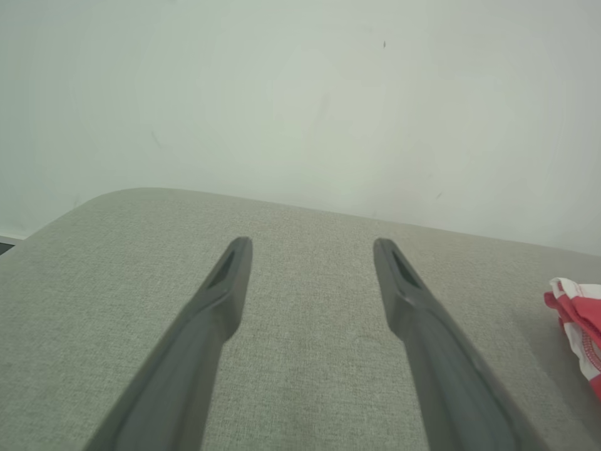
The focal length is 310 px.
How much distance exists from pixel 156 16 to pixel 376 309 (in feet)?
1.922

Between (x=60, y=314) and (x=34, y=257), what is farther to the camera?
(x=34, y=257)

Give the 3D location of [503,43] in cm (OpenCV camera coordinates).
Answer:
(34.2, -30.7, 50.4)

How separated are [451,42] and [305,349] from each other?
551mm

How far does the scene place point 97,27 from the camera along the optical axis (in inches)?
20.61

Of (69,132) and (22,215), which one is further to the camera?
(22,215)

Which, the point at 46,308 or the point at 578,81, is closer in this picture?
the point at 46,308

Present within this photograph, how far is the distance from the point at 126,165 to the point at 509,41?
74.7 cm

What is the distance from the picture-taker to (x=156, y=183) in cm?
64.1

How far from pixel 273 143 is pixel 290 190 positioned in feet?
0.334

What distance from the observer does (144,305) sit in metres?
0.249

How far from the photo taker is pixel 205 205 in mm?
422

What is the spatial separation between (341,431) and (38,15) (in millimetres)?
776

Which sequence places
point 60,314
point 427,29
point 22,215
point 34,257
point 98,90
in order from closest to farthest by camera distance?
point 60,314, point 34,257, point 427,29, point 98,90, point 22,215

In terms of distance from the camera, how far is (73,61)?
0.549 metres

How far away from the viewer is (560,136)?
562mm

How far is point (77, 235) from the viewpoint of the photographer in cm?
33.2

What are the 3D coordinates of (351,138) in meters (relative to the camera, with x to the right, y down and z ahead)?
(0.098, -0.167, 0.585)

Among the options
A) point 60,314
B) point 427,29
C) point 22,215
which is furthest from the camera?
point 22,215

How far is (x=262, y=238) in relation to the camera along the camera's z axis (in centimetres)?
35.4

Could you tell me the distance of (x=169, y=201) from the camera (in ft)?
1.394

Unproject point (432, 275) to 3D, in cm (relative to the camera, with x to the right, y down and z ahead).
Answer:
(14.6, 5.5, 33.0)

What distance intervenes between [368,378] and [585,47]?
0.667m
